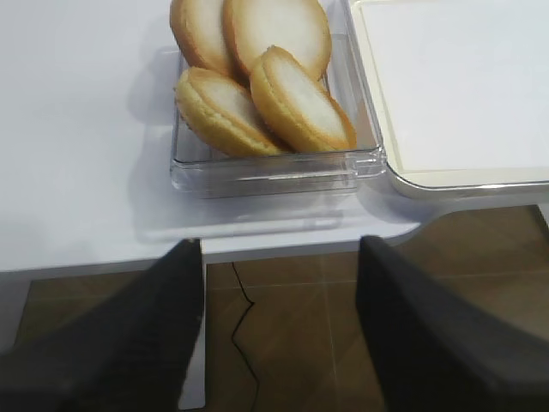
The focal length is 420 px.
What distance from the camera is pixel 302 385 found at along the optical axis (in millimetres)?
938

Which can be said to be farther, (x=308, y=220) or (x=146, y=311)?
(x=308, y=220)

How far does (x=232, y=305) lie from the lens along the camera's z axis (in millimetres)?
1038

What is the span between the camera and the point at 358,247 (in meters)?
0.29

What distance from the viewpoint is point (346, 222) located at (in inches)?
11.35

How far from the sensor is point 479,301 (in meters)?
1.04

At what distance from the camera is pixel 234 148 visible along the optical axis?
261mm

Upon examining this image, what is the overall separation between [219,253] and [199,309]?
0.542 ft

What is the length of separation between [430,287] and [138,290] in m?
0.06

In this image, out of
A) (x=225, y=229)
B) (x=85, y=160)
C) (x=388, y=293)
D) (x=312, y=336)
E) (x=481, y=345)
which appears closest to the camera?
(x=481, y=345)

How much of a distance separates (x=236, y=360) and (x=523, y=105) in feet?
2.74

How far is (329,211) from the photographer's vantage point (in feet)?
0.96

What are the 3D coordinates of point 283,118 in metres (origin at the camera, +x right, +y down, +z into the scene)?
(0.005, -0.043, 0.268)

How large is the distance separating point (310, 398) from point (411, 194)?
0.79 meters

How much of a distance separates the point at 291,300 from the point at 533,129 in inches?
31.51

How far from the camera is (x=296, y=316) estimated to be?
1021 millimetres

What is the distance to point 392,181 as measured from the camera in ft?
0.93

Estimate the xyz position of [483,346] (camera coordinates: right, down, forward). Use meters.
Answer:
(0.032, 0.024, 0.064)

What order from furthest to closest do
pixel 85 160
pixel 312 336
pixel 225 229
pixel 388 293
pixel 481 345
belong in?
pixel 312 336 > pixel 85 160 > pixel 225 229 > pixel 388 293 > pixel 481 345

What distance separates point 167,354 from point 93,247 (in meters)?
0.22

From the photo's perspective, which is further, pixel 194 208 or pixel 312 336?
pixel 312 336

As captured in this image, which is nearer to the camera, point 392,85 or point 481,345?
point 481,345

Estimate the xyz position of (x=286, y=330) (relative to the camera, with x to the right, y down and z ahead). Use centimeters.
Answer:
(2.7, 34.2, 100.4)
